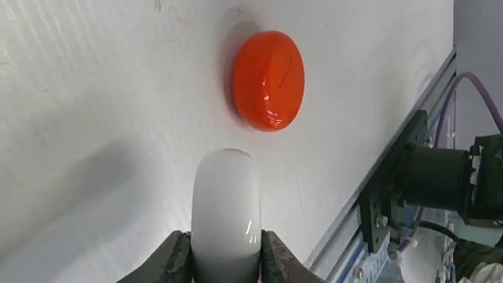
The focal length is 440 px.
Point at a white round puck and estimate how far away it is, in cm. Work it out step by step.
Position in the image: (226, 215)
Endpoints: (191, 226), (260, 226)
Span in the image = 260 − 191 = 69 px
True span ≈ 2.0 cm
Distance = focal length × true span / span in the image = 440 × 2.0 / 69 = 12.8 cm
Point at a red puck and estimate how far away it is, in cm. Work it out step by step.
Position in the image: (267, 80)
Endpoints: (268, 30), (268, 131)
Span in the image = 131 − 30 = 101 px
True span ≈ 4.8 cm
Distance = focal length × true span / span in the image = 440 × 4.8 / 101 = 20.9 cm
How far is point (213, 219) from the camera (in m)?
0.119
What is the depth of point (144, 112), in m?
0.169
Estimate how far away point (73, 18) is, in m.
0.139
